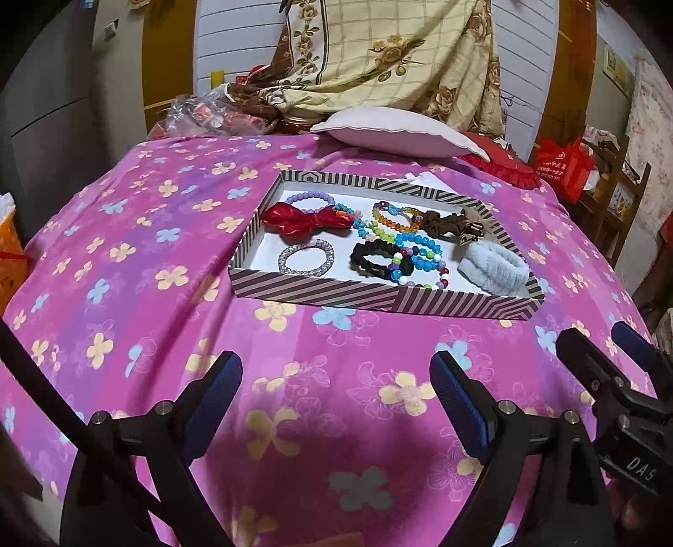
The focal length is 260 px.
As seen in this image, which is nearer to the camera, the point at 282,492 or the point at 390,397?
the point at 282,492

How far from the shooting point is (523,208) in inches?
19.14

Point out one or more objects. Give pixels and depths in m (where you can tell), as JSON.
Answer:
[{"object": "silver bead bracelet", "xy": [306, 258]}, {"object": "black scrunchie", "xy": [374, 258]}, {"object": "striped shallow box", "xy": [379, 299], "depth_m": 0.221}, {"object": "brown scrunchie", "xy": [452, 223], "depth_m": 0.319}, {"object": "pale blue fluffy scrunchie", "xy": [492, 269], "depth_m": 0.247}, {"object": "red bow", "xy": [309, 219], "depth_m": 0.292}]

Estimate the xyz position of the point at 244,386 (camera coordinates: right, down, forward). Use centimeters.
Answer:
(-6.8, 7.7, 17.2)

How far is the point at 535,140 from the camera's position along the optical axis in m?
0.92

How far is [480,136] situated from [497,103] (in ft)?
1.00

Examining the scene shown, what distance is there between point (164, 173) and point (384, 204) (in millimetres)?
461

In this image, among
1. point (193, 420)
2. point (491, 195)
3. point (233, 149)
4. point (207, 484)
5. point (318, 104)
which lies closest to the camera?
point (193, 420)

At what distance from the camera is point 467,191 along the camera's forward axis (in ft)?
1.60

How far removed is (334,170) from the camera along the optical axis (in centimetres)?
47.4

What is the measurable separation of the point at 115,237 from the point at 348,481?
0.41 meters

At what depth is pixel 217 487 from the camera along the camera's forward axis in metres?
0.12

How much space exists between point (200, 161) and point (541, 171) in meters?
1.46

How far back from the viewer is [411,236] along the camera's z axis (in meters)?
0.32

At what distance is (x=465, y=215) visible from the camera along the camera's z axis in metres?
0.33

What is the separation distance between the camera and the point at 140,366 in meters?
0.16

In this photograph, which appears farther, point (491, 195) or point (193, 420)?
point (491, 195)

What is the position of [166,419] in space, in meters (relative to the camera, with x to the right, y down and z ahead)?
(-0.053, 0.043, 0.060)
